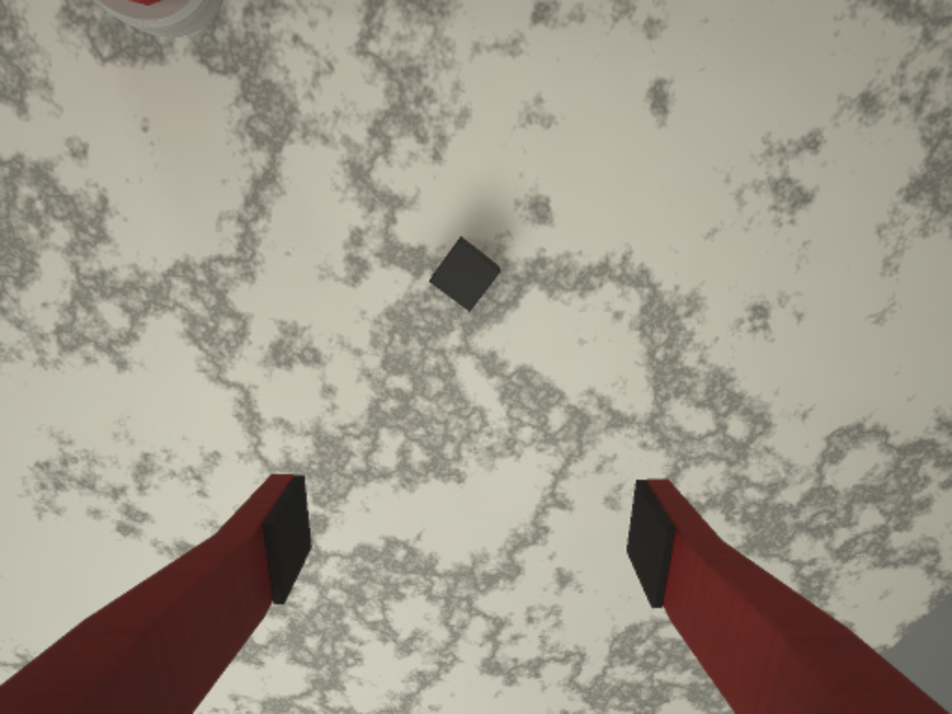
My fingers reach the block at x=465, y=274 once I move 5 millimeters to the left, 27 millimeters up and 217 millimeters forward.
My fingers reach the surface at x=374, y=181 once I move 68 millimeters to the left, 87 millimeters up and 251 millimeters forward.
My fingers reach the surface at x=661, y=289 once I move 139 millimeters to the right, 12 millimeters up and 251 millimeters forward.
The horizontal offset in the image from the tool tip to the surface at x=443, y=421 is 24 millimeters to the left.
Depth-wise, along the approach, the surface at x=443, y=421 lies in front of the fingers by 252 millimeters.
